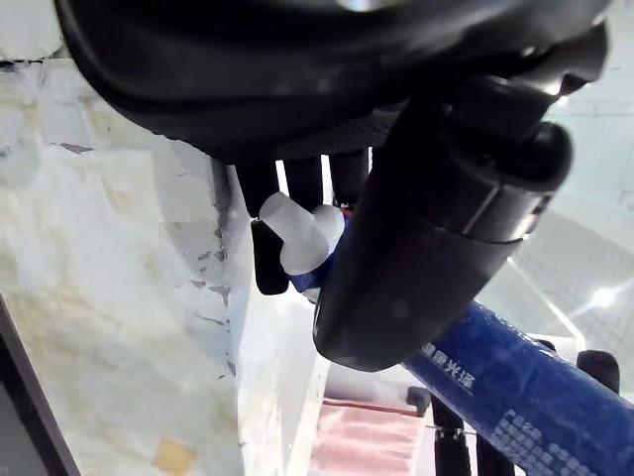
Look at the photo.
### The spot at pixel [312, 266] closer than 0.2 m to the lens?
yep

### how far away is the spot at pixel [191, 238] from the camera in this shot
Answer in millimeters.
126 mm

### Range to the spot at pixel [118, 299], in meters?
0.149 m

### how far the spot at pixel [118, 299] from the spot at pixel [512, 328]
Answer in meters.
0.171 m

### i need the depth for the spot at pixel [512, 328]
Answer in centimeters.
8.6 cm

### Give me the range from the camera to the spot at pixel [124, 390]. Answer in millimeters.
178 mm

